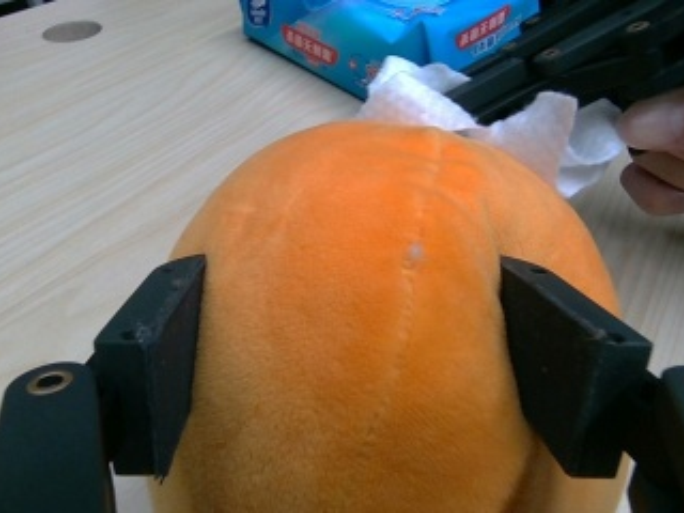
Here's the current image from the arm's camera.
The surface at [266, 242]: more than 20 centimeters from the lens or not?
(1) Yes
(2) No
(2) No
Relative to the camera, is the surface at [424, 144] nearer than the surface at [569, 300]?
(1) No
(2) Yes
(1) No
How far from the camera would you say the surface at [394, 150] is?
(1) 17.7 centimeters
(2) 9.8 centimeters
(2) 9.8 centimeters
